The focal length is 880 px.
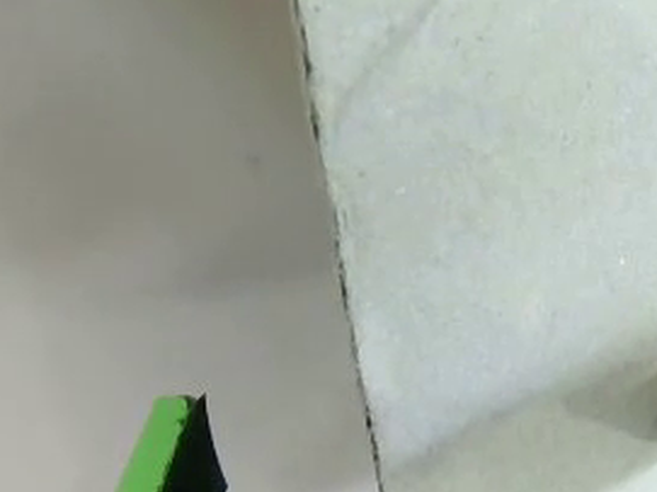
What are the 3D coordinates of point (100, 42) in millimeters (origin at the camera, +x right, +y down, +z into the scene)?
(-54, -47, 198)

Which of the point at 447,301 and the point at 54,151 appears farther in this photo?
the point at 54,151

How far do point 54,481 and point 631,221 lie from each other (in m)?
0.205

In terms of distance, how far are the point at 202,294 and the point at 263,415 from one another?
0.052 meters

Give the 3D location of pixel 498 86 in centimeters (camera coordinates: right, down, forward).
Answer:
(2.0, -1.8, 10.0)

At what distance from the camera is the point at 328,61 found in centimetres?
9.1

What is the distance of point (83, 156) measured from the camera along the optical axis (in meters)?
0.211

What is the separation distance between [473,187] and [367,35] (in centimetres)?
2.5

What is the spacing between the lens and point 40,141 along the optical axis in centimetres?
20.5

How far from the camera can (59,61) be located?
0.197 m

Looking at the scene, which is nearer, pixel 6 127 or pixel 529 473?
pixel 529 473

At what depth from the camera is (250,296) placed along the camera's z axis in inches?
9.79

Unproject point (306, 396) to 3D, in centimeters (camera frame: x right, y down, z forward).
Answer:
(-0.7, 4.7, 27.5)

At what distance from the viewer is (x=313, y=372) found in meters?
0.271

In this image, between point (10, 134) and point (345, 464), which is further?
point (345, 464)

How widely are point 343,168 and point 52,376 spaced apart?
17.0cm

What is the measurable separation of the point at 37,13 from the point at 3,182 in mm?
44

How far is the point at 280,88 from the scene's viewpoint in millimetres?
219

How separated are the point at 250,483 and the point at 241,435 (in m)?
0.023

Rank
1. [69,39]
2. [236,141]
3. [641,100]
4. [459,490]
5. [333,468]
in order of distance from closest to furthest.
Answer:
[641,100], [459,490], [69,39], [236,141], [333,468]

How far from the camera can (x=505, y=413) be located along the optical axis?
0.126m

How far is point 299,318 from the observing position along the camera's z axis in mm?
258

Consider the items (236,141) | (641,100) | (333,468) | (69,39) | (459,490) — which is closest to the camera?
(641,100)
